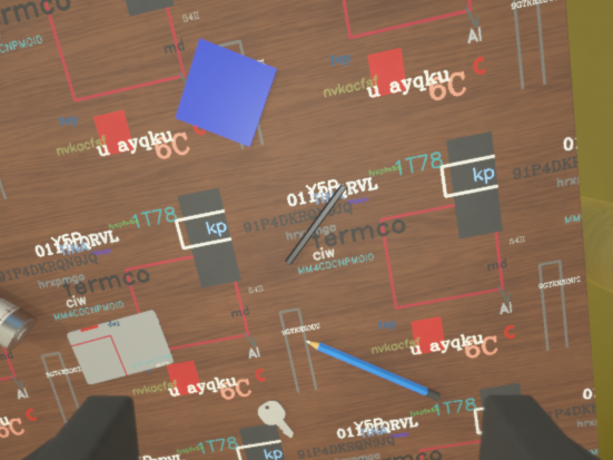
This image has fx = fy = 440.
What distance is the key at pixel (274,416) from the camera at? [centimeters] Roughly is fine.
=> 40 centimeters
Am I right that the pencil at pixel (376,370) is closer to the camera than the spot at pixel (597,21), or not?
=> Yes
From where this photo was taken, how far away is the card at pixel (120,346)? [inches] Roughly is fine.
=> 15 inches
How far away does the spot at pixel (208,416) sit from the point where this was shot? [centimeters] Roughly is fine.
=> 41 centimeters
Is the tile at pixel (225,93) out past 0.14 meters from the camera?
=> Yes
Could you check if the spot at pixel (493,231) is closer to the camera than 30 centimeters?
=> No
